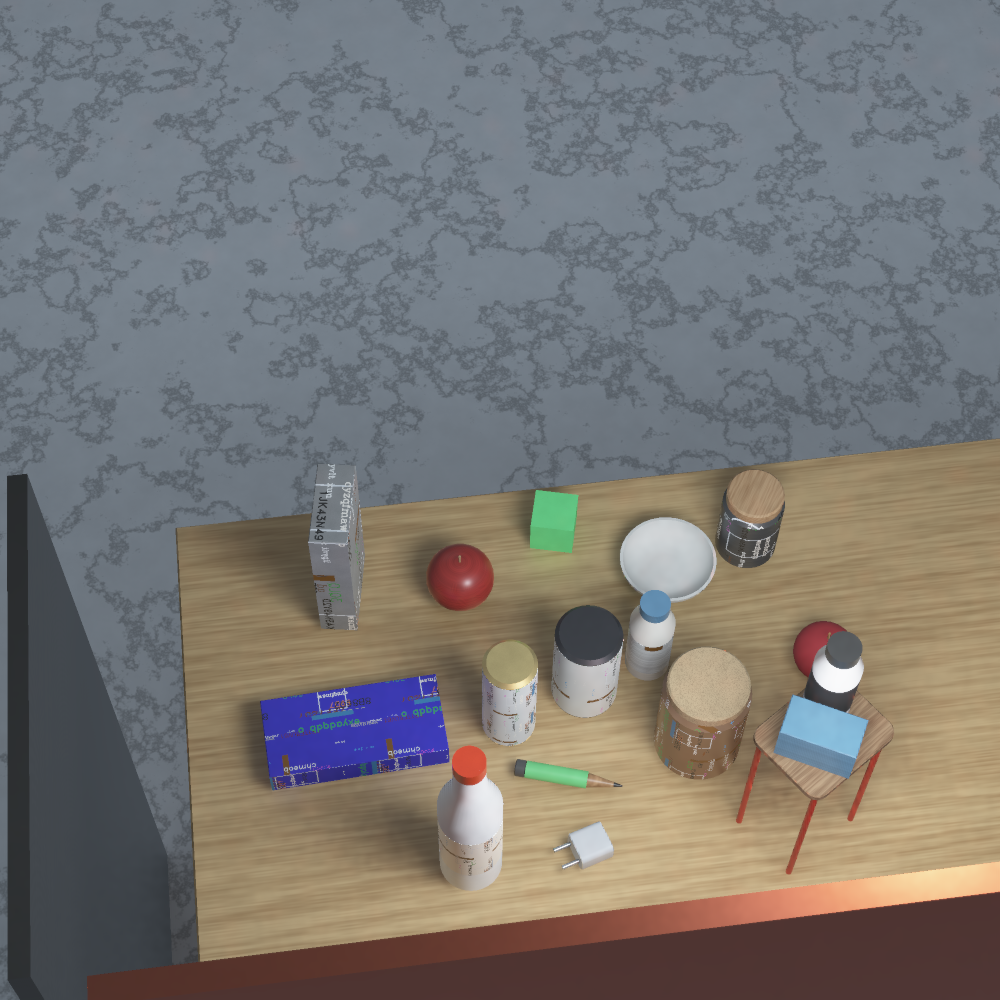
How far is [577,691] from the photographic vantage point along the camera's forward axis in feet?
6.306

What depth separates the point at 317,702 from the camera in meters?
1.946

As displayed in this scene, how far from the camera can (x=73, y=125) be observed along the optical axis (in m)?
3.604

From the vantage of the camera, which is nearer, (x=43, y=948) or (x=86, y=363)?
(x=43, y=948)

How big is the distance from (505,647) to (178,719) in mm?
1229

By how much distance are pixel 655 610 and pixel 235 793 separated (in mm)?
448

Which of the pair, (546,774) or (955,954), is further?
(546,774)

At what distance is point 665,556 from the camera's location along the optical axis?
2.069 metres

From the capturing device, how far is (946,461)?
2138 millimetres

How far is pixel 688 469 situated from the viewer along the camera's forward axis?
3217 millimetres

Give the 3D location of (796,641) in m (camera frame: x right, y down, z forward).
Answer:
(0.298, 0.142, 1.978)

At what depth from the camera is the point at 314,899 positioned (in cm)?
187.2

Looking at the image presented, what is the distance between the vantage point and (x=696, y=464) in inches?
126.87

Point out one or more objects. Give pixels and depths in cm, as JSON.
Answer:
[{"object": "bottle", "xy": [470, 823], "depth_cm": 175.0}, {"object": "box", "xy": [354, 732], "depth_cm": 192.9}]

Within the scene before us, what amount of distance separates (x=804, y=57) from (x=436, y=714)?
7.046 ft

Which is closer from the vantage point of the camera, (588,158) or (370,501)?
(370,501)

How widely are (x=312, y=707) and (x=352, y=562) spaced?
14.9 cm

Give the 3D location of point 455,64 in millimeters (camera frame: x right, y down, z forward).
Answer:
(-83, -816, 3690)
